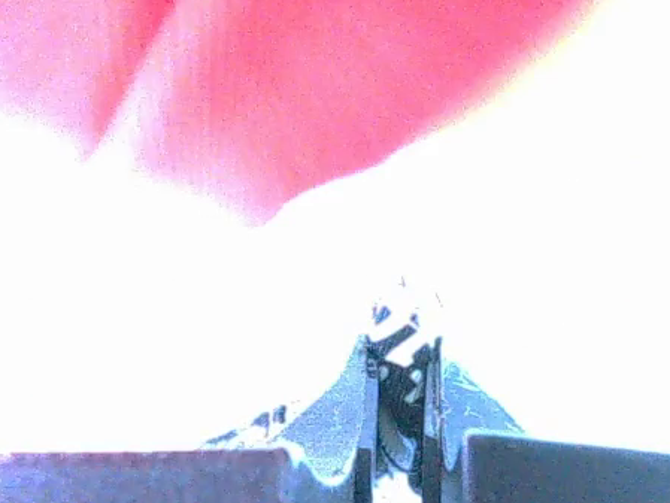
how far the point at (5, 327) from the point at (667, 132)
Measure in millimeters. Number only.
201
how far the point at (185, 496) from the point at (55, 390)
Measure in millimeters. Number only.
179
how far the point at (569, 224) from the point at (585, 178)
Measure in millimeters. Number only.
13
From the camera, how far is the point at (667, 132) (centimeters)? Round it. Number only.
15
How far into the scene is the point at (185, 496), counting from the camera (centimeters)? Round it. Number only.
3
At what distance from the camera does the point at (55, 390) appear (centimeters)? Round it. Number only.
19
